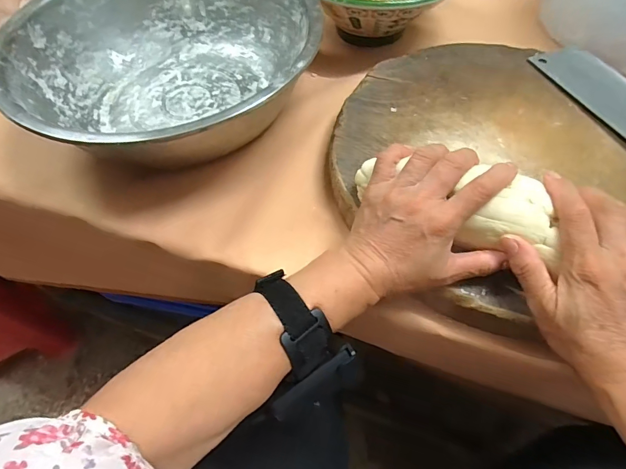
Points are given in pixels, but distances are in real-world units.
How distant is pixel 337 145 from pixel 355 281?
169 mm

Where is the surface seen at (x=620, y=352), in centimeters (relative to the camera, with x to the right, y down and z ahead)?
(19.3, 7.3, 24.6)

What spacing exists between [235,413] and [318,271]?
4.28 inches

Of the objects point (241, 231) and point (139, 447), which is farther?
point (241, 231)

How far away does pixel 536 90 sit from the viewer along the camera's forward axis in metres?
0.42

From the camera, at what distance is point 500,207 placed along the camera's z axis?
282 millimetres

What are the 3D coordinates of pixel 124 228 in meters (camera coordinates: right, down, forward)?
(-0.193, -0.006, 0.391)

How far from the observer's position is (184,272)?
0.86 meters

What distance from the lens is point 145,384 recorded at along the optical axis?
0.21 meters

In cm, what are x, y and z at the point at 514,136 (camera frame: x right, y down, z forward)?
(20.7, -10.1, 39.1)

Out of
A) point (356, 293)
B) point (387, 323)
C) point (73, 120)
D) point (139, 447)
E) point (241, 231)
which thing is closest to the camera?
point (139, 447)

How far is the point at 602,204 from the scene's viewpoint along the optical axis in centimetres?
27.4

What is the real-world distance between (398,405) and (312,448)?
55.8cm

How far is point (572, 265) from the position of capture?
0.862 feet

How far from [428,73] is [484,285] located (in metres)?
0.27

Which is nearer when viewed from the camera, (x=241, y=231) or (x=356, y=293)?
(x=356, y=293)

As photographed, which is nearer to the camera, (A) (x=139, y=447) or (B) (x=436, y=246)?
(A) (x=139, y=447)

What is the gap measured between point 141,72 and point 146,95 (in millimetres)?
62

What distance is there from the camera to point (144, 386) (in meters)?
0.21

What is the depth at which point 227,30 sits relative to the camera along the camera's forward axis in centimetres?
53.8

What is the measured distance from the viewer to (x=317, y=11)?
404mm

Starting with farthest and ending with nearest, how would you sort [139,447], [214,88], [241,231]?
[214,88], [241,231], [139,447]

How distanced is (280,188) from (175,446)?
259 mm
